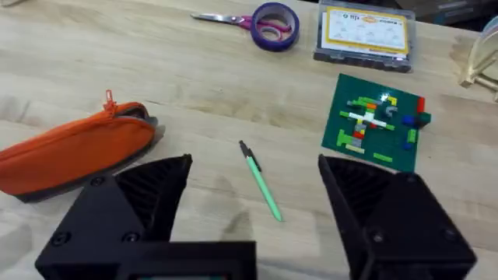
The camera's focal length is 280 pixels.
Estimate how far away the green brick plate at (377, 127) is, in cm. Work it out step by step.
Physical size ≈ 15.3 cm
Edge pixels: (330, 110), (418, 136)
Apparent size = sqrt((418 - 330)^2 + (136 - 110)^2) = 92 px
Depth = focal length * physical size / apparent size = 280 * 15.3 / 92 = 46.6 cm
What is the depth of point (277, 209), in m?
0.446
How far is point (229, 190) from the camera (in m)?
0.461
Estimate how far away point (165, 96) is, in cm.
52.5
